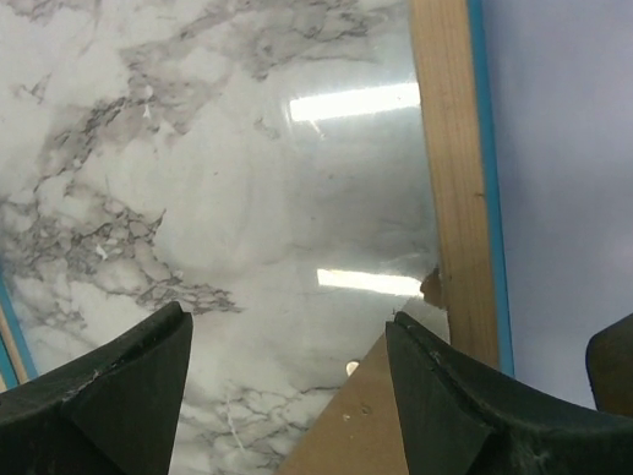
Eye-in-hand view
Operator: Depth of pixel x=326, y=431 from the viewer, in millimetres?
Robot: 211
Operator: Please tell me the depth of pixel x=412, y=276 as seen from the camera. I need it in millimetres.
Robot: 172
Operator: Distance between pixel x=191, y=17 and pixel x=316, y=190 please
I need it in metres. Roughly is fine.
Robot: 0.08
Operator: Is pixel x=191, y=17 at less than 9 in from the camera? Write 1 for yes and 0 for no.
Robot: 1
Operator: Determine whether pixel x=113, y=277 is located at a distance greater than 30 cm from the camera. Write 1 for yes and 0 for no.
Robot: 0
